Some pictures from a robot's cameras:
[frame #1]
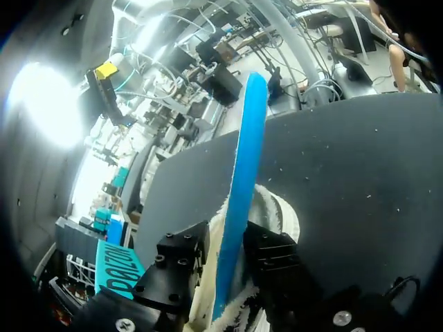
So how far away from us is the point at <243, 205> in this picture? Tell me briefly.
The point at <243, 205> is at a depth of 0.072 metres.
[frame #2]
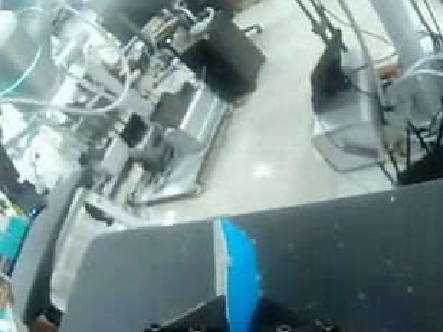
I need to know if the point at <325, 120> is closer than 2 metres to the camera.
yes
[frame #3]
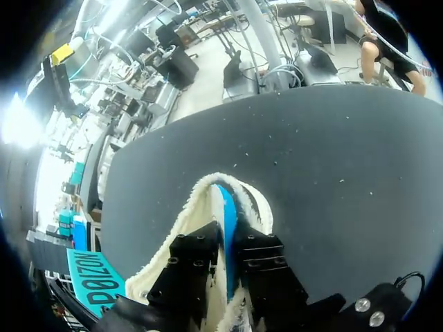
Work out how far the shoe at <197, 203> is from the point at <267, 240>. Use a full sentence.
As the crow flies, the shoe at <197, 203> to the point at <267, 240> is 0.070 metres.
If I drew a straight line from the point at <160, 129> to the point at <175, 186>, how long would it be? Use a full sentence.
distance from the point at <160, 129> to the point at <175, 186> is roughly 0.162 metres
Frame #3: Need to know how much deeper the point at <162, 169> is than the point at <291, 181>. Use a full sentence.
Relative to the camera, the point at <162, 169> is deeper than the point at <291, 181> by 0.104 metres.
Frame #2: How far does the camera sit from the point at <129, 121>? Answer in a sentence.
The distance between the camera and the point at <129, 121> comes out to 2.352 metres.
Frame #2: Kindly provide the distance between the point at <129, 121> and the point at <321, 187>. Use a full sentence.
The distance from the point at <129, 121> to the point at <321, 187> is 1.679 metres.
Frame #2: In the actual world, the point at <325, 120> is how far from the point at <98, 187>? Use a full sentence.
The distance from the point at <325, 120> to the point at <98, 187> is 2.911 metres.
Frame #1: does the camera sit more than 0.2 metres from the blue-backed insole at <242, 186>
no
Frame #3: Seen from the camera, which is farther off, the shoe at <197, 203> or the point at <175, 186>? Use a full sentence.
Between the shoe at <197, 203> and the point at <175, 186>, the object deeper in the scene is the point at <175, 186>.
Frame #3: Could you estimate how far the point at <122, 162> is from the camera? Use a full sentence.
The camera sees the point at <122, 162> at a depth of 0.365 metres.
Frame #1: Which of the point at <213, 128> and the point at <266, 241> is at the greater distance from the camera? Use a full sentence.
Of the pair the point at <213, 128> and the point at <266, 241>, the one farther out is the point at <213, 128>.
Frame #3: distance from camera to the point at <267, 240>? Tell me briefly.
The depth of the point at <267, 240> is 0.079 metres.
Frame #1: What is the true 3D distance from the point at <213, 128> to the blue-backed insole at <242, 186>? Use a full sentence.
The point at <213, 128> and the blue-backed insole at <242, 186> are 1.920 metres apart.
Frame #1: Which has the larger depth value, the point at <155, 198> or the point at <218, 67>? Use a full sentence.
Comparing the point at <155, 198> with the point at <218, 67>, the object at greater depth is the point at <218, 67>.
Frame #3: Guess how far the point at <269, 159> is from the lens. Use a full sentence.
The camera is separated from the point at <269, 159> by 0.154 metres.
